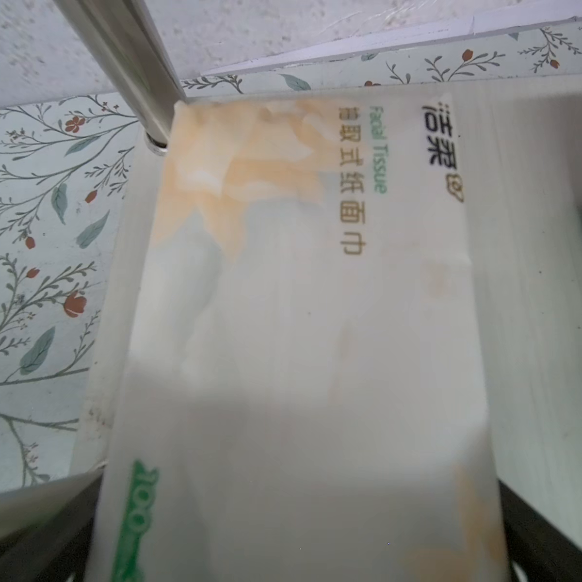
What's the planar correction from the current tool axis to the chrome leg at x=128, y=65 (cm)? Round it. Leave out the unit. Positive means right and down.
(-7, -10)
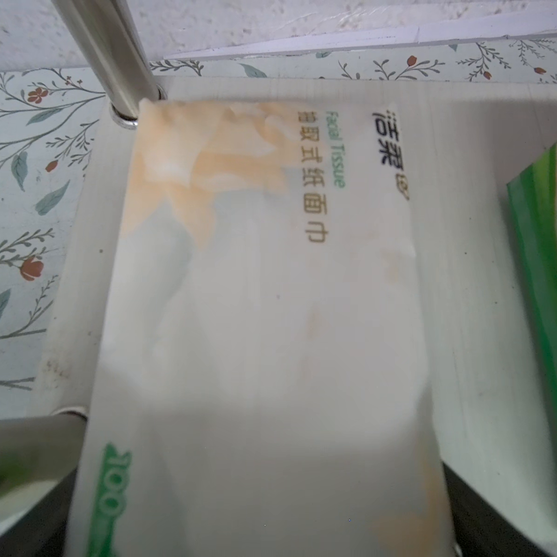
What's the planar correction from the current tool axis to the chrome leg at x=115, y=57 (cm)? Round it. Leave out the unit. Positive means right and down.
(-7, -11)
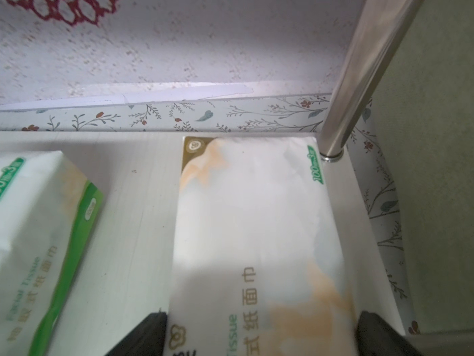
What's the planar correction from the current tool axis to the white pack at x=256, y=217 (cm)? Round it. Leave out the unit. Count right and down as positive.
(+0, -3)
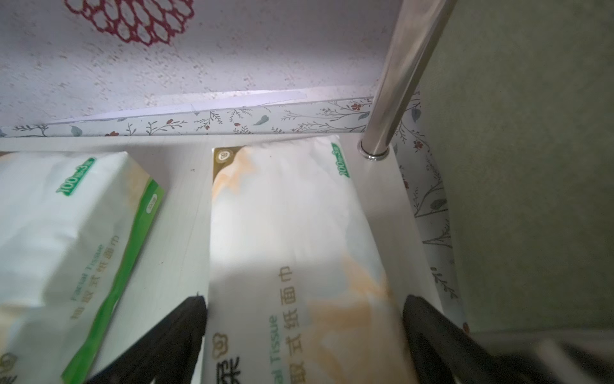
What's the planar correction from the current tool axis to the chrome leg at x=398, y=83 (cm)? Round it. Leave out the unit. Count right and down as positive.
(+7, -8)
